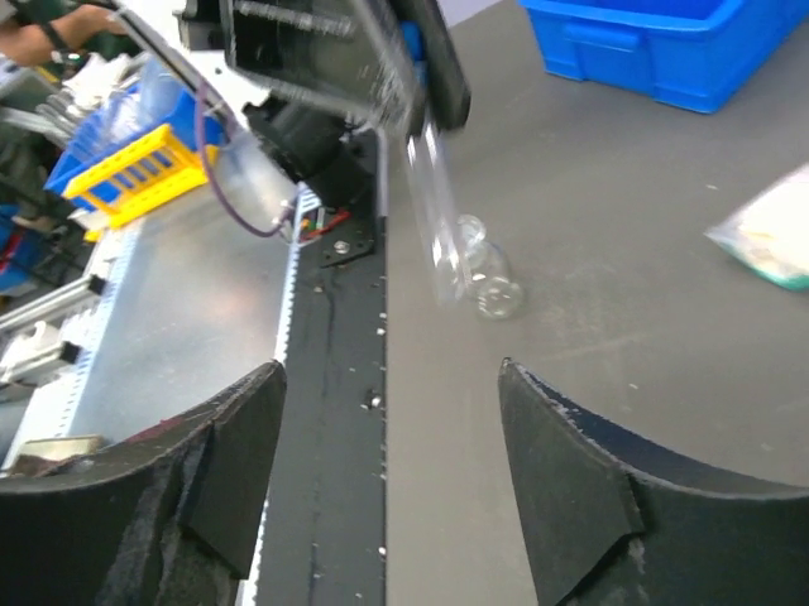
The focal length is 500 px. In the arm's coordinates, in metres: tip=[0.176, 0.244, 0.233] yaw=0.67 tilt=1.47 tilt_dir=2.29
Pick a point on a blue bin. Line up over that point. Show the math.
Blue bin: pixel (687, 53)
Where the gripper would land: (553, 511)
Gap right in the image ≈ 0.166 m
Gap up in the image ≈ 0.298 m
Image right, in the arm's axes = (cos(yaw), sin(yaw)) = (cos(0.67), sin(0.67)) = (0.784, 0.621)
Image up, in the arm's axes = (-sin(yaw), cos(yaw)) = (-0.621, 0.784)
Move = gap right × image right + gap up × image up = 0.166 × (0.784, 0.621) + 0.298 × (-0.621, 0.784) = (-0.055, 0.337) m
Target = tip + move = (0.176, 0.244) + (-0.055, 0.337) = (0.121, 0.581) m
Distance to move = √((-0.055)² + 0.337²) = 0.341 m
Lined up already (within 0.02 m)? 0.341 ≥ 0.02, so no
